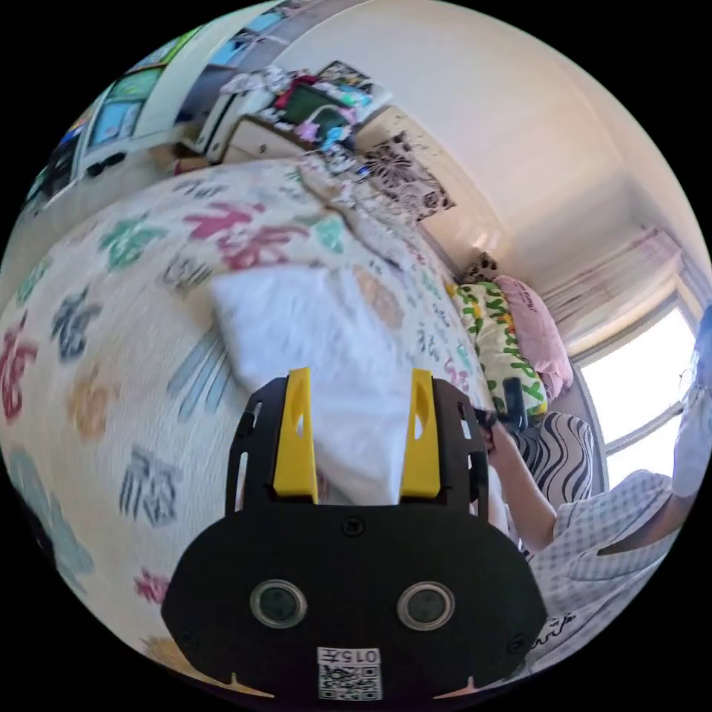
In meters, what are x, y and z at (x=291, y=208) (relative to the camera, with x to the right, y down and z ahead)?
(-0.159, -0.367, 0.402)

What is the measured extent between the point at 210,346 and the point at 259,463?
173 mm

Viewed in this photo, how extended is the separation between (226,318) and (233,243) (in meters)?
0.167

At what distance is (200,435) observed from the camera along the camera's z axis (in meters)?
0.145

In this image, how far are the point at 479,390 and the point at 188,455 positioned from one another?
2.792ft

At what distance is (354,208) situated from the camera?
535 millimetres

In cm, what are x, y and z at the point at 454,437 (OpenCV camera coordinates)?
(3.9, 3.1, 7.6)

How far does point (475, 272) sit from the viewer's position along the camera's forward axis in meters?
1.386

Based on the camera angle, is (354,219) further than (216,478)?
Yes

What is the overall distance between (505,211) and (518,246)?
0.334m

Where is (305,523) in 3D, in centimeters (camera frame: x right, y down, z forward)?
(-1.4, 4.4, 4.5)

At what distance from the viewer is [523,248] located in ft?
4.223

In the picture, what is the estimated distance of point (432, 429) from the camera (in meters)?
0.080

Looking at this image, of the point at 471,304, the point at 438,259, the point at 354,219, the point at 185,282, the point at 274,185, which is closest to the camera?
the point at 185,282

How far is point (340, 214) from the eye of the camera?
0.519 meters

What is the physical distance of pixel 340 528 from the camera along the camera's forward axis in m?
0.045

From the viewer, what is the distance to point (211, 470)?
0.139 meters

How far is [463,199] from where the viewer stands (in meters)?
1.118

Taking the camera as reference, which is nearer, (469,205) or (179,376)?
(179,376)

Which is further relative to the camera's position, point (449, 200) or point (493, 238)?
point (493, 238)

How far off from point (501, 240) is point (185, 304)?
2004 millimetres

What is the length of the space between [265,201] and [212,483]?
51.2 cm

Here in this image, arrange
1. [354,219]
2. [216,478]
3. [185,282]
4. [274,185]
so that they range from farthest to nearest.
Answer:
[354,219], [274,185], [185,282], [216,478]
